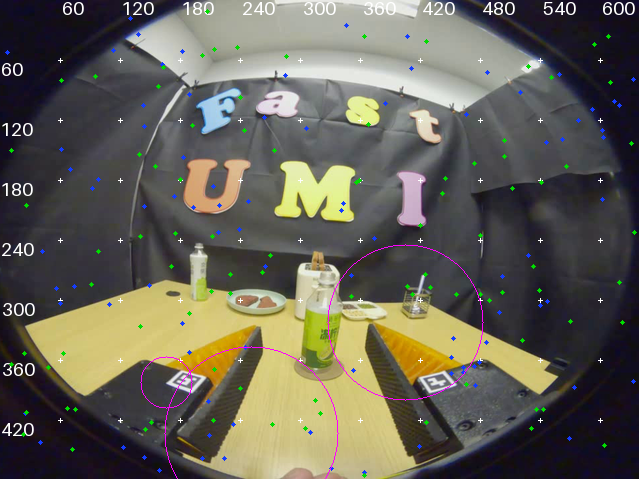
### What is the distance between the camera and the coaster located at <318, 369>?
Measured from the camera, the coaster located at <318, 369> is 314 mm away.

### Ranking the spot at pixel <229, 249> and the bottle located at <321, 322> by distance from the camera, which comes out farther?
Between the spot at pixel <229, 249> and the bottle located at <321, 322>, the one lying at greater depth is the spot at pixel <229, 249>.

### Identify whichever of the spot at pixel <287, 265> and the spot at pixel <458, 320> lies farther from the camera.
From the camera's viewpoint, the farther of the spot at pixel <287, 265> and the spot at pixel <458, 320> is the spot at pixel <287, 265>.

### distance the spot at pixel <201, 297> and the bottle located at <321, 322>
From the spot at pixel <201, 297> to the bottle located at <321, 322> it is 486 mm.

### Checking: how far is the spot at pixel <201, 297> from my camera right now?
Relative to the camera, the spot at pixel <201, 297> sits at a depth of 601 mm.

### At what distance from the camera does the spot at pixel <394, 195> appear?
The depth of the spot at pixel <394, 195> is 917 mm.

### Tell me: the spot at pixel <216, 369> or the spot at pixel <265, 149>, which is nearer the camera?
Of the spot at pixel <216, 369> and the spot at pixel <265, 149>, the one in front from the camera's view is the spot at pixel <216, 369>.

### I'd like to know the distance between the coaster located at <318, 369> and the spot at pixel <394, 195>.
The coaster located at <318, 369> and the spot at pixel <394, 195> sit about 852 mm from each other.

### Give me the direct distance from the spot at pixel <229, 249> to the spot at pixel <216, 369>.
The direct distance between the spot at pixel <229, 249> and the spot at pixel <216, 369> works out to 813 mm.

